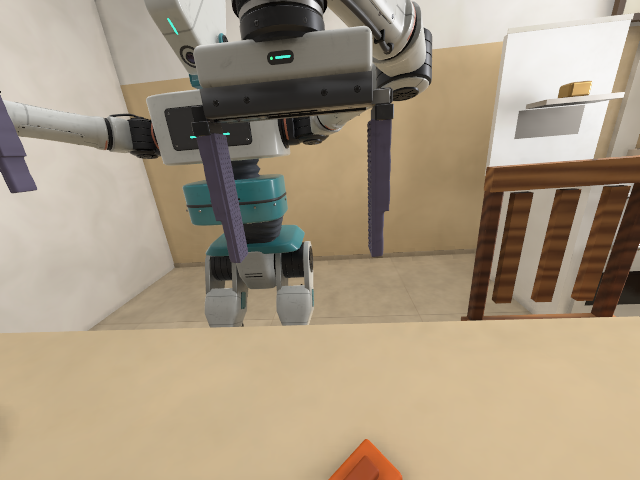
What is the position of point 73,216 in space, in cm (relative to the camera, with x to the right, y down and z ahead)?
(-173.6, -16.6, 174.0)

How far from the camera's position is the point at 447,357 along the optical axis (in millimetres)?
371

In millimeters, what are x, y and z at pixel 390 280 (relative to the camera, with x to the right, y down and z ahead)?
(606, 348, 2123)

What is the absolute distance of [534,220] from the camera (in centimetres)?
152.5

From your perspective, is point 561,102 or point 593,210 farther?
point 561,102

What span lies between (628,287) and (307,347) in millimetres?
1868

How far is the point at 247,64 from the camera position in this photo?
0.177 meters

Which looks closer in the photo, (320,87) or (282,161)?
(320,87)

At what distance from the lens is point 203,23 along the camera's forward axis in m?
0.539

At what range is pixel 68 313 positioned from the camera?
5.495 feet

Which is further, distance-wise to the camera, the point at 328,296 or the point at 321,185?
the point at 321,185

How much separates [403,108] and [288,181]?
3.905 ft

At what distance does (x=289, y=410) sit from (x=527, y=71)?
7.994ft

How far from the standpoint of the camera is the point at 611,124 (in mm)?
2058

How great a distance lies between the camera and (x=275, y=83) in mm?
181

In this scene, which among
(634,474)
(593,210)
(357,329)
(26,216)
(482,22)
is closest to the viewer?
(634,474)

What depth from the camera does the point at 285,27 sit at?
164 mm

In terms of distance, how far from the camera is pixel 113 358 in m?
0.425

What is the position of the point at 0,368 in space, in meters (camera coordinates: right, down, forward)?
(-0.548, 0.220, 0.424)

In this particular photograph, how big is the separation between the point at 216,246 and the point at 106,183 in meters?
1.879

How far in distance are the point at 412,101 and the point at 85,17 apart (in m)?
2.652

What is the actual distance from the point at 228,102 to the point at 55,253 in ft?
7.225

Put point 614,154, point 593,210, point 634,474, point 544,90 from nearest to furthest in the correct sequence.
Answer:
point 634,474 < point 593,210 < point 544,90 < point 614,154
